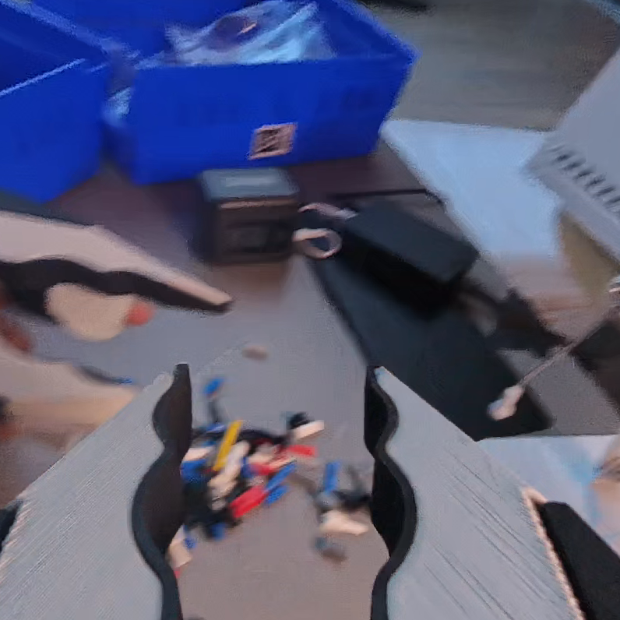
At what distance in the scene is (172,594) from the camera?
7.2 centimetres

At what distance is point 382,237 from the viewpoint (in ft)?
1.76

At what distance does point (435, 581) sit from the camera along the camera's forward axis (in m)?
0.08

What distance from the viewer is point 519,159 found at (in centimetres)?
140.7

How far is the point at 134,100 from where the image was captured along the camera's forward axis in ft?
1.65

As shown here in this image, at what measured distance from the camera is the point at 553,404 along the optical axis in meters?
0.47

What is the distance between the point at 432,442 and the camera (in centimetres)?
10.7
